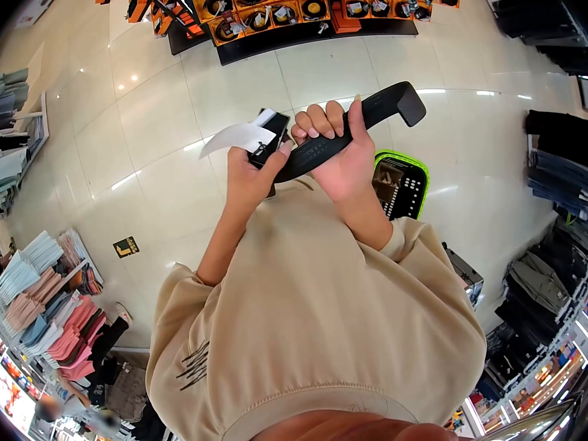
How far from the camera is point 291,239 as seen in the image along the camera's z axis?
1.142 ft

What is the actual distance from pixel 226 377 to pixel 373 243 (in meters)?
0.29

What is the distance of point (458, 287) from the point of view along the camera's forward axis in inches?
9.76

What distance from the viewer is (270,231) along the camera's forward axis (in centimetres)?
37.5

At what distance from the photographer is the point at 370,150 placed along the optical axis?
0.26m

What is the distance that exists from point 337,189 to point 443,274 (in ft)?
0.66

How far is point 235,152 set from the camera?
0.28m

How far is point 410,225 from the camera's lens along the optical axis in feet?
1.28

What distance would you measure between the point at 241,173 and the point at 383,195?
131.6 cm

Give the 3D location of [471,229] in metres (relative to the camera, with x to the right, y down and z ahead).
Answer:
(1.894, 0.083, 1.888)

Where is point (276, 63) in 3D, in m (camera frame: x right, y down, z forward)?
(-0.104, -0.959, 1.146)

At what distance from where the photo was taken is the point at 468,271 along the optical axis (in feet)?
4.27

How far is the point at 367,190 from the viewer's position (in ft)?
0.95

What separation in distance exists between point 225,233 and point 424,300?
0.28 metres

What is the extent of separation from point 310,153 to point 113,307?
276.4cm

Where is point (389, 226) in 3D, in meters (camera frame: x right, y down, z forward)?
(0.159, 0.009, 0.357)

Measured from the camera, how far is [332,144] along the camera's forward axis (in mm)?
266
